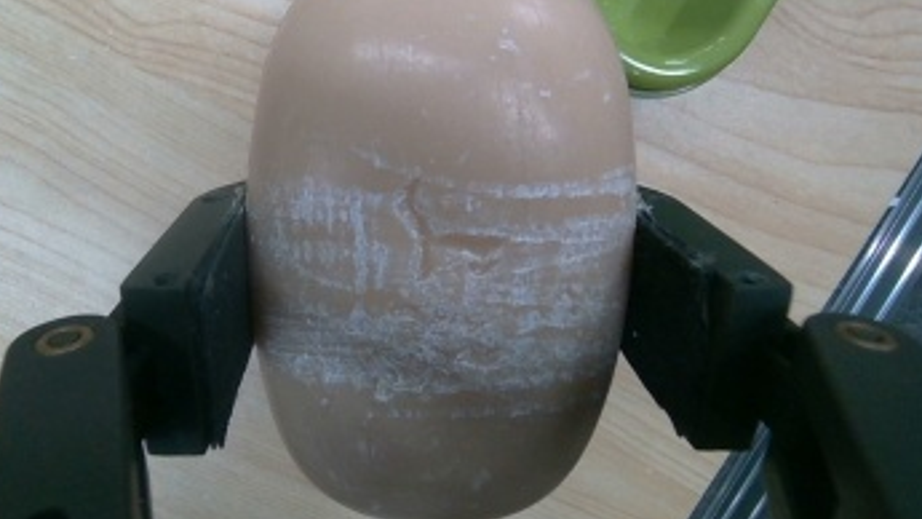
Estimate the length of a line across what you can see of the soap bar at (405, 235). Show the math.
Actual span ≈ 5.3 cm
Endpoints: (249, 235), (632, 235)
Span in the image = 632 - 249 = 383 px
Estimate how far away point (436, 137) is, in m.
0.069
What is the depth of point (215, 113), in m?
0.153
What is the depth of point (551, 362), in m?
0.078
